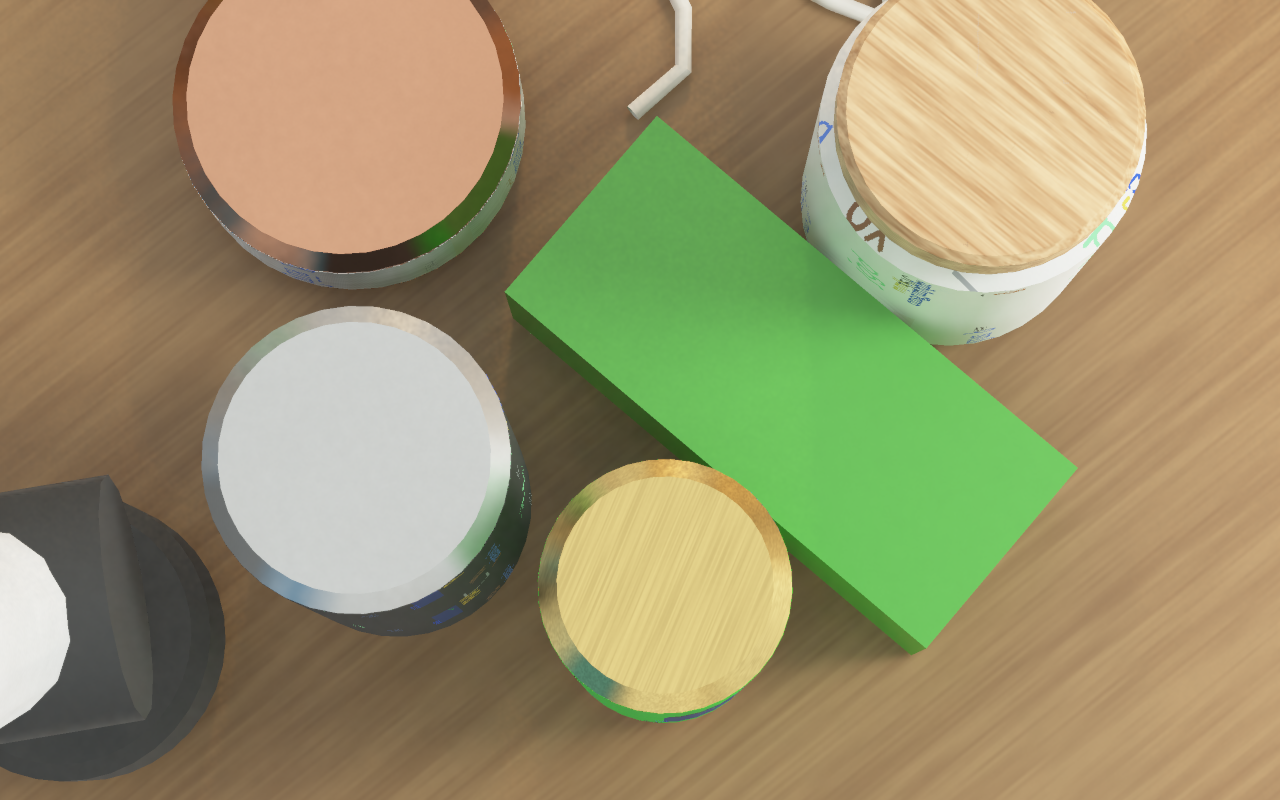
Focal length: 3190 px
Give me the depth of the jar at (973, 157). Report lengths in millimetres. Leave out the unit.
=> 691
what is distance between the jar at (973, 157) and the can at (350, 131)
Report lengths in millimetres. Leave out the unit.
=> 165
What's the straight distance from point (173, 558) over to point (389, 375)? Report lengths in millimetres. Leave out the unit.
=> 111
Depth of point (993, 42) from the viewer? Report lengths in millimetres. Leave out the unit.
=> 694
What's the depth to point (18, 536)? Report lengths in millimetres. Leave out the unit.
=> 661
